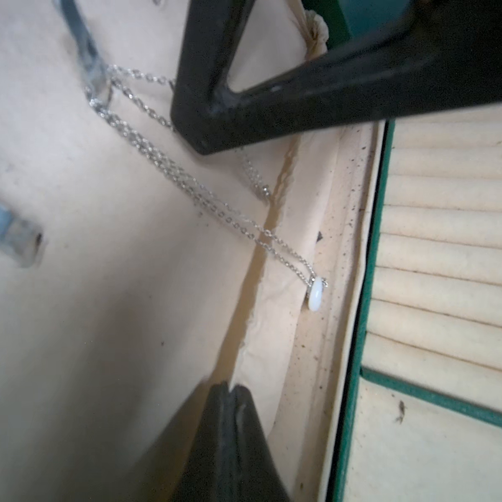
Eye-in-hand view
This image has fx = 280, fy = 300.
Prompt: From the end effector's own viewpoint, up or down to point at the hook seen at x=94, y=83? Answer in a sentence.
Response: In image space, the end effector points at the hook seen at x=94, y=83 after moving up.

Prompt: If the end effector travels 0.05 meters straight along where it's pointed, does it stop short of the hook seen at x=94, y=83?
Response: No.

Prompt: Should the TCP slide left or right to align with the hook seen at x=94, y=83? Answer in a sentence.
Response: The lateral correction needed for the hook seen at x=94, y=83 is to the left.

